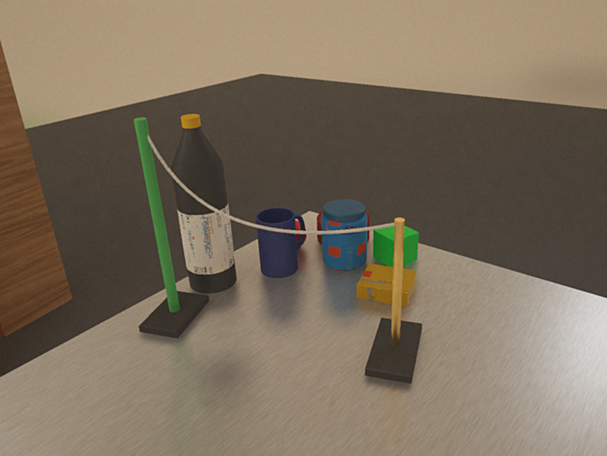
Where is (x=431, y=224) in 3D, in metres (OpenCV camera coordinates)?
(0.650, -0.017, 2.694)

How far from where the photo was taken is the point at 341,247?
3.201ft

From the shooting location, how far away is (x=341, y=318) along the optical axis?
869mm

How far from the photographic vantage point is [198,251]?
3.011ft

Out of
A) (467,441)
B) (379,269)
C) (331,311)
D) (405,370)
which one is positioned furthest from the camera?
(379,269)

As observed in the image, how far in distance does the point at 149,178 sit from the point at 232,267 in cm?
25.6

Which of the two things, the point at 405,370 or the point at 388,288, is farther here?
the point at 388,288

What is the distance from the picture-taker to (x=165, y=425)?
0.677 meters

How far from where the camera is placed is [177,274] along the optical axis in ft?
7.732

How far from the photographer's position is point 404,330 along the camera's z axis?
0.806 metres

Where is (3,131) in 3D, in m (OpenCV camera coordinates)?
(-1.040, -0.333, 1.836)

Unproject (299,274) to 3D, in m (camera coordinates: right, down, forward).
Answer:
(-0.008, 0.088, 1.000)

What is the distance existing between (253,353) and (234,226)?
2019 mm

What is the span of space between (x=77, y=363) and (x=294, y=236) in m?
0.415

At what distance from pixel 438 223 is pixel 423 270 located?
5.812 feet

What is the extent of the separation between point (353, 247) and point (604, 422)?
1.557ft

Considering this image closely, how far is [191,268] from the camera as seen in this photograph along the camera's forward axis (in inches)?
37.14

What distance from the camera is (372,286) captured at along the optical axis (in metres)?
0.898

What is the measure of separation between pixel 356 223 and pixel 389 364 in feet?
0.982

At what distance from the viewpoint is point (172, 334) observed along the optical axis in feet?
2.742

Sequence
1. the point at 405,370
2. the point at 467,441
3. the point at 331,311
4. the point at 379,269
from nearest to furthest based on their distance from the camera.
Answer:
the point at 467,441 → the point at 405,370 → the point at 331,311 → the point at 379,269

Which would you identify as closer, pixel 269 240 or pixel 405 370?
pixel 405 370

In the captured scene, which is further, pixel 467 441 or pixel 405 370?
pixel 405 370
